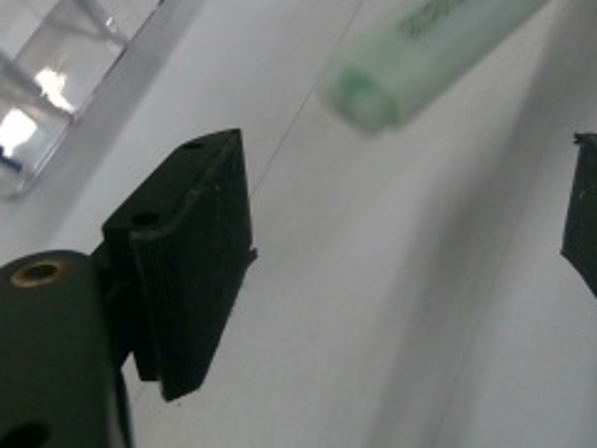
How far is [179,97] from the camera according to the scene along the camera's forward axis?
0.767 feet

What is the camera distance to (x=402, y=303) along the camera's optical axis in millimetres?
168

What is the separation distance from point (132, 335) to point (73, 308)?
0.014m

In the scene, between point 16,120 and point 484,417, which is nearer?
point 484,417

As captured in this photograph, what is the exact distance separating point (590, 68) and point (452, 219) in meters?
0.077

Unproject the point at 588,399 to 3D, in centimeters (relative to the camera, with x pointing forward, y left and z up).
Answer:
(14.0, -8.1, -4.9)

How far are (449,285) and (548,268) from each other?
31mm

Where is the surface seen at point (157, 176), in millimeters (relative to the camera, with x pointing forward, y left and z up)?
(97, 24, 8)

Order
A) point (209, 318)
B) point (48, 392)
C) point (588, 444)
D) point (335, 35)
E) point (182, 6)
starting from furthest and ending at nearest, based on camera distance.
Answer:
1. point (182, 6)
2. point (335, 35)
3. point (588, 444)
4. point (209, 318)
5. point (48, 392)

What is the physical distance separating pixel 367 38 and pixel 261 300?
95 millimetres

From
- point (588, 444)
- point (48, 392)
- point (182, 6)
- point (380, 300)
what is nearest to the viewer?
point (48, 392)

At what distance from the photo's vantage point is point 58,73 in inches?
9.61

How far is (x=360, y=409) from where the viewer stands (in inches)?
6.28

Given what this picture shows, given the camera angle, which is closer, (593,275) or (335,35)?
(593,275)

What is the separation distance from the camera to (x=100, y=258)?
8.7cm

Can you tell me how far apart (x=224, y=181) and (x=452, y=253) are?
0.094 meters

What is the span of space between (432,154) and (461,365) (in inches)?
2.90

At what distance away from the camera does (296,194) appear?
0.197 metres

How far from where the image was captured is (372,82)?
4.85 inches

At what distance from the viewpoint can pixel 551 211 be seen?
0.539ft

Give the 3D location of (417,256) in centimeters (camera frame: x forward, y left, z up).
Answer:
(17.3, -3.9, -1.1)

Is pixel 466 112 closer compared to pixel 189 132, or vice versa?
pixel 466 112

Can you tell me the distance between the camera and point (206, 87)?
0.760ft
